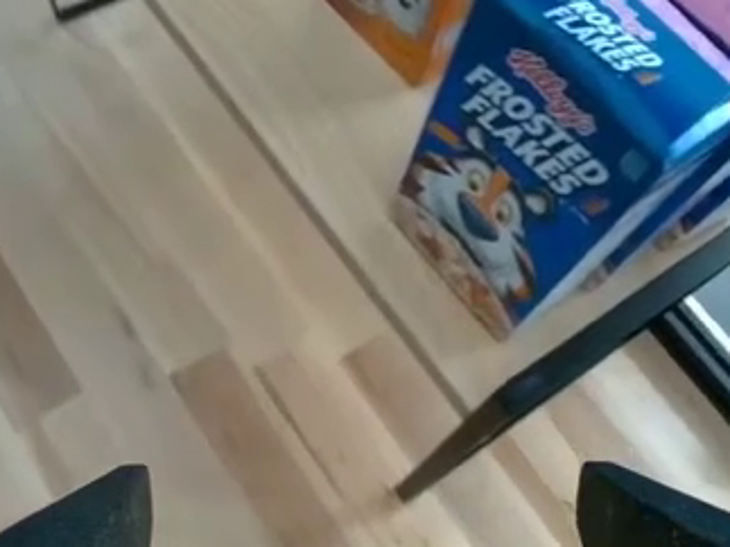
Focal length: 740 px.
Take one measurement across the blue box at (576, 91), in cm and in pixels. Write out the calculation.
Actual size ≈ 12.2 cm
Opposite edges: (416, 241), (671, 4)
Apparent size = √((671 - 416)² + (241 - 4)²) = 348 px
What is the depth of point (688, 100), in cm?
18.5
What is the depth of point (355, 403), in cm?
43.7
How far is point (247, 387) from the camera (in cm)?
43.3
